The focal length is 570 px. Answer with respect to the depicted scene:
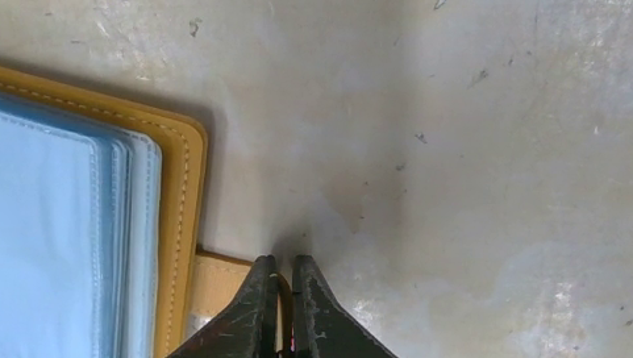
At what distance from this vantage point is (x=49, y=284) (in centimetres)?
14.5

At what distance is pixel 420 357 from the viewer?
15.9 centimetres

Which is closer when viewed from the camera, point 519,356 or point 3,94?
point 3,94

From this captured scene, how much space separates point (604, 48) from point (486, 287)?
0.063m

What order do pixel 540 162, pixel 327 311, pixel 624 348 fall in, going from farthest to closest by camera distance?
pixel 624 348
pixel 540 162
pixel 327 311

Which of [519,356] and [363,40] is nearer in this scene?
[363,40]

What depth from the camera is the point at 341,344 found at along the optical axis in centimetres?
8.7

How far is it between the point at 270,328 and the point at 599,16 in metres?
0.084

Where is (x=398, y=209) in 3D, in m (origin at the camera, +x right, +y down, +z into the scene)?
(0.019, 0.007, 0.137)

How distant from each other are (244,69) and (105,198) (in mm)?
44

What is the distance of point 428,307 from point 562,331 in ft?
0.113

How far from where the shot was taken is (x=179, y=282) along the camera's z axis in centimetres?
15.0

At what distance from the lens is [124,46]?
5.05 inches

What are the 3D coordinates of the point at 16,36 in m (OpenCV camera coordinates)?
(-0.070, -0.033, 0.132)

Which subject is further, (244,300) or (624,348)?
(624,348)

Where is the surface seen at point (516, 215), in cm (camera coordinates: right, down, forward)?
(4.6, 0.8, 13.2)

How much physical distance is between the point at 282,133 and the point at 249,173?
0.014 meters

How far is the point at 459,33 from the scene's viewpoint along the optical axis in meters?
0.115

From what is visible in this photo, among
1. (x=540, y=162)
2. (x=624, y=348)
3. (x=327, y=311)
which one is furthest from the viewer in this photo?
(x=624, y=348)

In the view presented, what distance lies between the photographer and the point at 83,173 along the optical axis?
0.418 ft

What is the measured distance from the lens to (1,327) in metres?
0.157

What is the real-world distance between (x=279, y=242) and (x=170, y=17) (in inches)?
2.41

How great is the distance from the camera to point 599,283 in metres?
0.137
